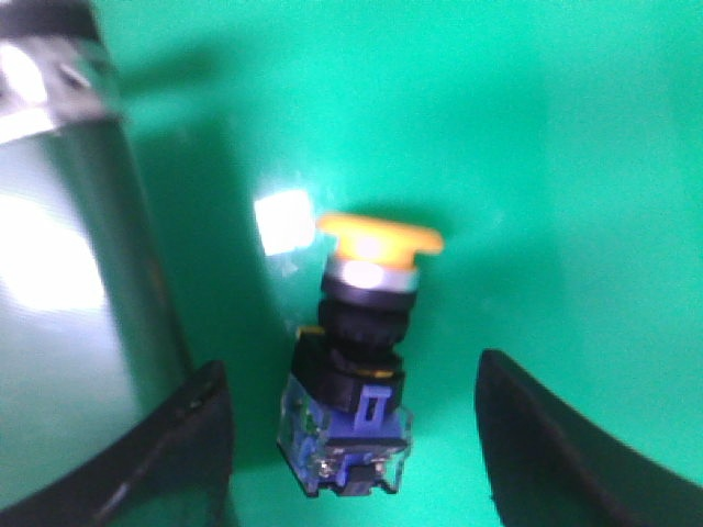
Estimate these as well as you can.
please estimate depth for point <477, 25>

~176 millimetres

Depth estimate for point <532, 266>, please.

~184 millimetres

Is distance camera to point <438, 400> smaller than 400 millimetres?

yes

